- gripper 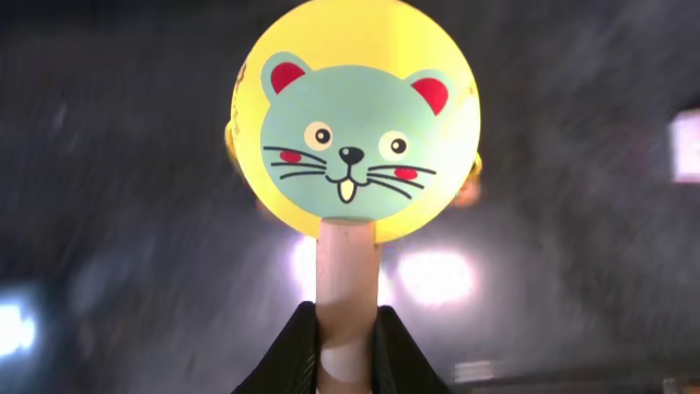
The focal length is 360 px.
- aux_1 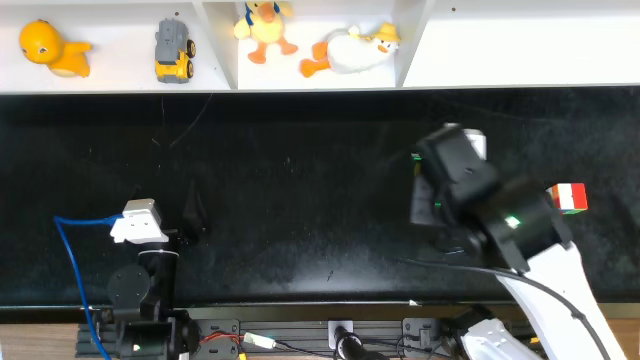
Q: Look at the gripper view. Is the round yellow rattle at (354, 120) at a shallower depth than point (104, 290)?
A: Yes.
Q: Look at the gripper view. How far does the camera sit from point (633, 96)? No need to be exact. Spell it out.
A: Twelve inches.
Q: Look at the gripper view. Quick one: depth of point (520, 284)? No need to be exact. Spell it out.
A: Twelve inches.
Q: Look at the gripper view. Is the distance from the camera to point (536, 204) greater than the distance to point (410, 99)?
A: Yes.
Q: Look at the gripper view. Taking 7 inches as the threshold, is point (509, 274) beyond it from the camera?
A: Yes.
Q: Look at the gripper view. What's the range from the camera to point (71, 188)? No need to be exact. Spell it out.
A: Twelve inches.
